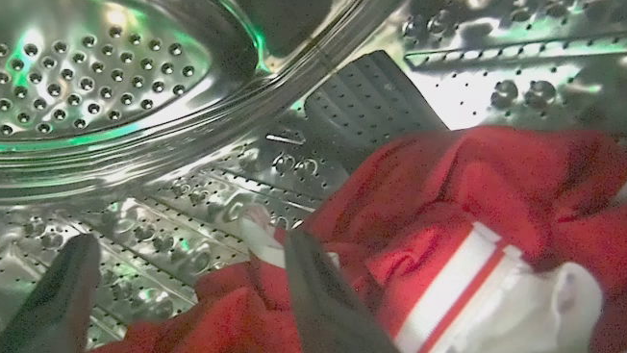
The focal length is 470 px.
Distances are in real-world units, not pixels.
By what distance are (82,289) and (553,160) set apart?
0.658 feet

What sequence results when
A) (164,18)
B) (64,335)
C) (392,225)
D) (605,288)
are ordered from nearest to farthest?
(64,335) < (605,288) < (392,225) < (164,18)

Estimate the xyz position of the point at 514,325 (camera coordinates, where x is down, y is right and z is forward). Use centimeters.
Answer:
(5.4, 7.0, 18.4)

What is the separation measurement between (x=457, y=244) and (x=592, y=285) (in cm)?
4.6

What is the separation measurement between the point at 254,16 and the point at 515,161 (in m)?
0.21

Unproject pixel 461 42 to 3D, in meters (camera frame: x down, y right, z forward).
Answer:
(-0.084, 0.091, 0.336)

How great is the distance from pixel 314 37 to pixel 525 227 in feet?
0.78

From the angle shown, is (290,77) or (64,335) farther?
(290,77)

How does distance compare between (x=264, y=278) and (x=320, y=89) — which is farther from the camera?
(x=320, y=89)

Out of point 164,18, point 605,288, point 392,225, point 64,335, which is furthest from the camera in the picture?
point 164,18

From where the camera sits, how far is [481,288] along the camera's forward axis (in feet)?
0.65

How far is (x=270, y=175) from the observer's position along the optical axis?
1.209ft

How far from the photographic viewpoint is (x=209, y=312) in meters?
0.20

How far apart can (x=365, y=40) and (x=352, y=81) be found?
3.7 cm

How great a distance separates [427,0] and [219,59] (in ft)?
0.50

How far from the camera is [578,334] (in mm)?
169

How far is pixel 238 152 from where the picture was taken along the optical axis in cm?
38.5

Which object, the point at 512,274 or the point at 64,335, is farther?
the point at 512,274

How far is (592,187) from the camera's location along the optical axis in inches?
8.34

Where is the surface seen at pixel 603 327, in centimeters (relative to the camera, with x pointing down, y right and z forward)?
(4.8, 8.9, 16.6)

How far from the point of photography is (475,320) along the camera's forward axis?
191 millimetres

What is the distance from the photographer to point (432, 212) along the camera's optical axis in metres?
0.22

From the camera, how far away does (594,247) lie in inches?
7.47
